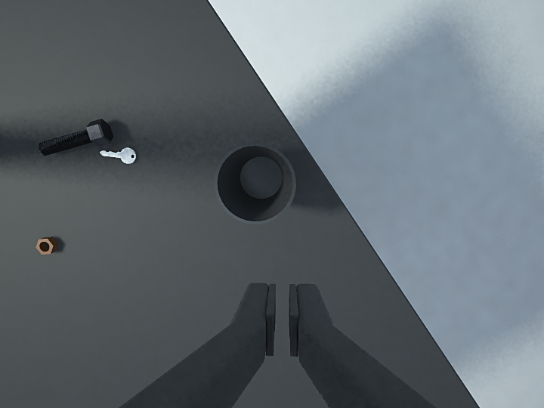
(1) How far away from the viewer does the surface at [94, 8] sit? Answer in centimetres. No need to be exact. Number only.
Solution: 39
(2) More than 20cm between the camera and the key near [122, 155]?
Solution: Yes
(3) Range to the bolt near [79, 138]? Answer in centimetres. No need to be exact. Number only.
Solution: 39
(4) What's the camera depth reading for the nut near [44, 248]? Answer in centimetres. No need to be exact. Number only.
Solution: 43
(5) what depth is the surface at [208, 282] at
Answer in centimetres. No need to be exact. Number only.
Solution: 43
(6) The surface at [439, 223] and the surface at [193, 178]: which is further from the camera?
Solution: surface at [439, 223]
(7) how about the surface at [99, 298], is it farther than 70cm from the camera
Solution: No
(8) how about the surface at [118, 239], is it farther than 60cm from the camera
Solution: No
